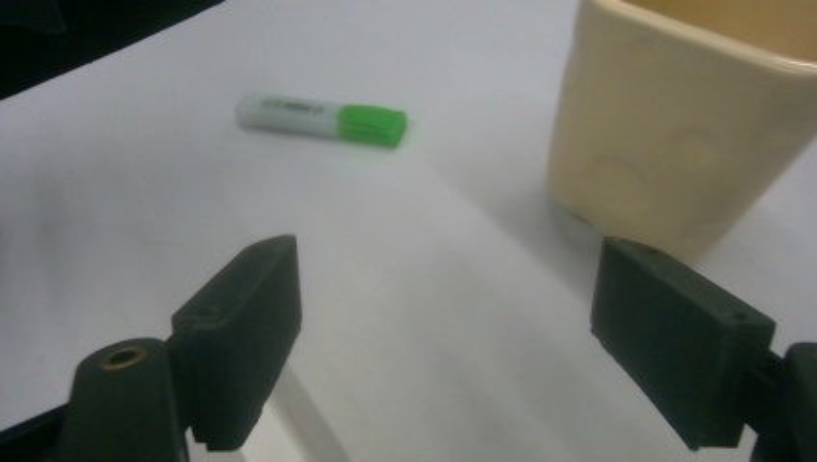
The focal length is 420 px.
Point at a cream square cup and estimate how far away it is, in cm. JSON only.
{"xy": [688, 116], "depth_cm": 13.4}
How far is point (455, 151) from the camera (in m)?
0.26
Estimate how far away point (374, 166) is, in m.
0.26
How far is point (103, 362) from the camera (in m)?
0.06
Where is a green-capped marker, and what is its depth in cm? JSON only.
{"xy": [365, 124], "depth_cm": 26.5}
